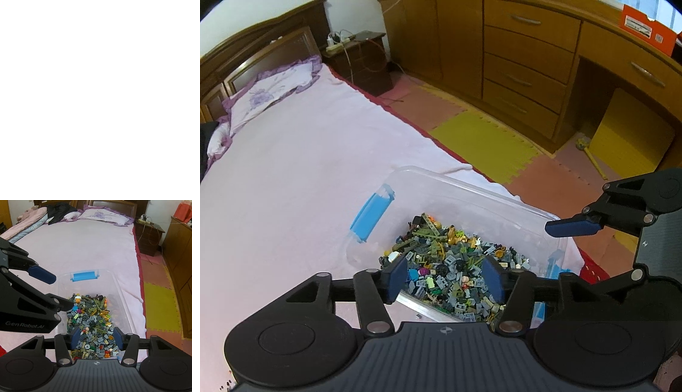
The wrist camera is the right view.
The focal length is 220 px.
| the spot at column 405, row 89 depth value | 165 cm. |
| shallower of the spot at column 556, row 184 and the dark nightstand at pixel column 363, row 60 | The spot at column 556, row 184. |
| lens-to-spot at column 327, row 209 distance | 50 cm. |
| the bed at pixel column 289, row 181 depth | 58 cm. |
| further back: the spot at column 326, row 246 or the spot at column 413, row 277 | The spot at column 326, row 246. |
